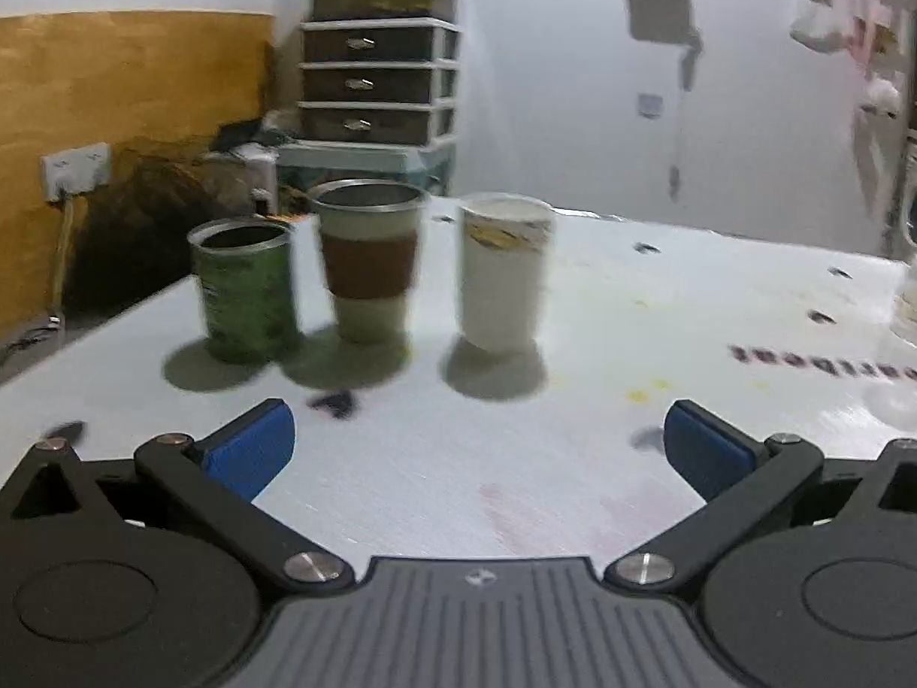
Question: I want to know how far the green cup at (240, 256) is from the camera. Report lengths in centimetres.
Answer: 32.1cm

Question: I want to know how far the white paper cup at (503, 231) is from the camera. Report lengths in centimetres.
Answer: 34.0cm

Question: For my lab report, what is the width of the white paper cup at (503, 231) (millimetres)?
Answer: 55mm

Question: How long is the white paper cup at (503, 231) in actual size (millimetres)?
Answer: 106mm

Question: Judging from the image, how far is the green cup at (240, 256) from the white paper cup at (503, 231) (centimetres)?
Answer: 16.2cm

